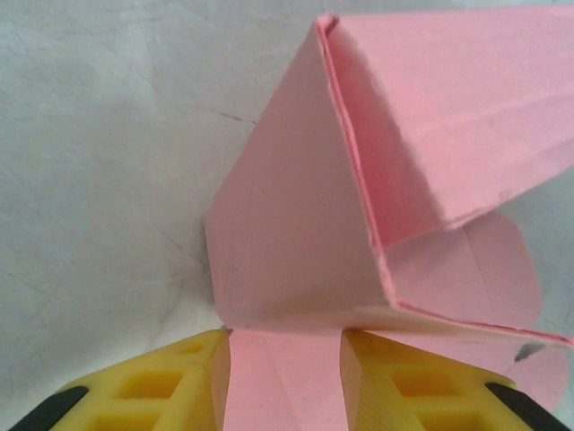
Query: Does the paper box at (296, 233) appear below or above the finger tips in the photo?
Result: In the photo, the paper box at (296, 233) is above the finger tips.
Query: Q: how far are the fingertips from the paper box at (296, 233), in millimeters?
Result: That's about 37 mm.
